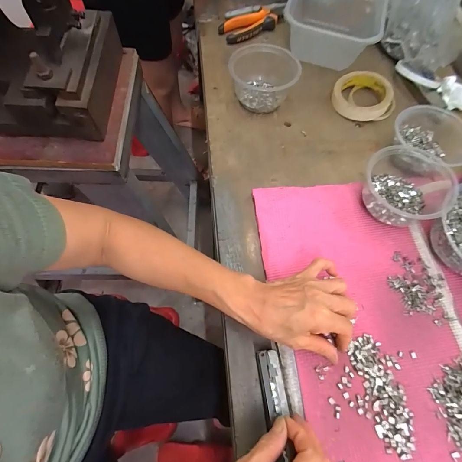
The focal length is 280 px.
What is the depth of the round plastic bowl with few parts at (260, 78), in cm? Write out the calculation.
Endpoints: (229, 71), (301, 71)
Real size ≈ 12.6 cm
Size in pixels = 301 - 229 = 72 px
Distance = focal length * real size / size in pixels = 280 * 12.6 / 72 = 49.0 cm
